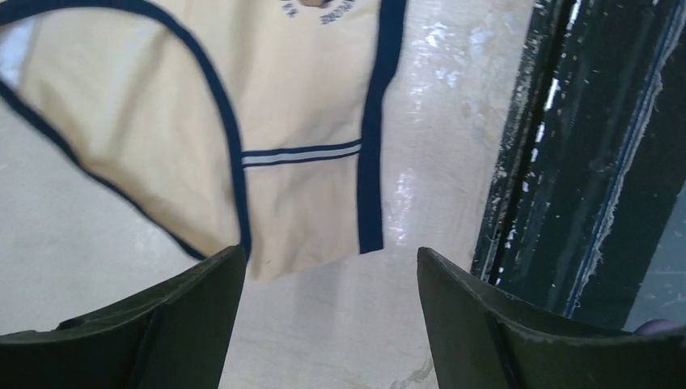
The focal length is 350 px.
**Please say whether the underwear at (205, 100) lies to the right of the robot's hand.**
No.

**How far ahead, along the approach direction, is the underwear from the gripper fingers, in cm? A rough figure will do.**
8

